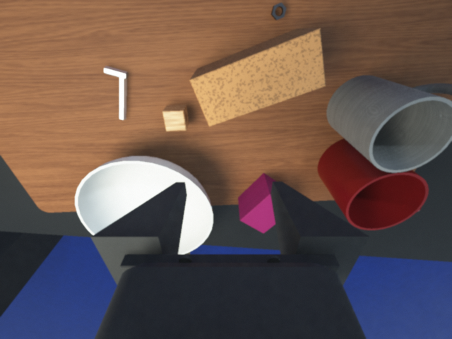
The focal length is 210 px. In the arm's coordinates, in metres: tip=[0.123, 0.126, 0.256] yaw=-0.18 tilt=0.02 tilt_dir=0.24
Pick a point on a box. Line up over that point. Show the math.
Box: at (260, 75)
Going straight down, the gripper lands at: (226, 108)
Offset right in the image ≈ 0.031 m
Offset up in the image ≈ 0.050 m
Image right, in the arm's axes = (cos(yaw), sin(yaw)) = (cos(-0.18), sin(-0.18)) = (0.984, -0.179)
Image up, in the arm's axes = (-sin(yaw), cos(yaw)) = (0.179, 0.984)
Move = offset right · image right + offset up · image up = 0.031 · (0.984, -0.179) + 0.050 · (0.179, 0.984) = (0.039, 0.044) m
Goal = tip + move = (0.123, 0.126) + (0.039, 0.044) = (0.162, 0.170) m
Distance to move = √(0.039² + 0.044²) = 0.059 m
Lined up already (within 0.02 m)? 0.059 ≥ 0.02, so no
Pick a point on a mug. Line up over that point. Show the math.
Mug: at (403, 131)
Going straight down, the gripper lands at: (226, 108)
Offset right in the image ≈ 0.201 m
Offset up in the image ≈ -0.012 m
Image right, in the arm's axes = (cos(yaw), sin(yaw)) = (cos(-0.18), sin(-0.18)) = (0.984, -0.179)
Image up, in the arm's axes = (-sin(yaw), cos(yaw)) = (0.179, 0.984)
Move = offset right · image right + offset up · image up = 0.201 · (0.984, -0.179) + (-0.012) · (0.179, 0.984) = (0.196, -0.048) m
Goal = tip + move = (0.123, 0.126) + (0.196, -0.048) = (0.319, 0.078) m
Distance to move = √(0.196² + (-0.048)²) = 0.202 m
Lined up already (within 0.02 m)? 0.202 ≥ 0.02, so no
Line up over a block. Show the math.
Block: at (176, 118)
Going straight down, the gripper lands at: (226, 108)
Offset right in the image ≈ -0.060 m
Offset up in the image ≈ -0.003 m
Image right, in the arm's axes = (cos(yaw), sin(yaw)) = (cos(-0.18), sin(-0.18)) = (0.984, -0.179)
Image up, in the arm's axes = (-sin(yaw), cos(yaw)) = (0.179, 0.984)
Move = offset right · image right + offset up · image up = -0.060 · (0.984, -0.179) + (-0.003) · (0.179, 0.984) = (-0.060, 0.008) m
Goal = tip + move = (0.123, 0.126) + (-0.060, 0.008) = (0.063, 0.134) m
Distance to move = √((-0.060)² + 0.008²) = 0.061 m
Lined up already (within 0.02 m)? 0.061 ≥ 0.02, so no
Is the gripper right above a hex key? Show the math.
Hex key: at (122, 88)
Going straight down, the gripper lands at: (226, 108)
Offset right in the image ≈ -0.124 m
Offset up in the image ≈ 0.027 m
Image right, in the arm's axes = (cos(yaw), sin(yaw)) = (cos(-0.18), sin(-0.18)) = (0.984, -0.179)
Image up, in the arm's axes = (-sin(yaw), cos(yaw)) = (0.179, 0.984)
Move = offset right · image right + offset up · image up = -0.124 · (0.984, -0.179) + 0.027 · (0.179, 0.984) = (-0.117, 0.049) m
Goal = tip + move = (0.123, 0.126) + (-0.117, 0.049) = (0.006, 0.175) m
Distance to move = √((-0.117)² + 0.049²) = 0.127 m
Lined up (within 0.02 m)? 0.127 ≥ 0.02, so no
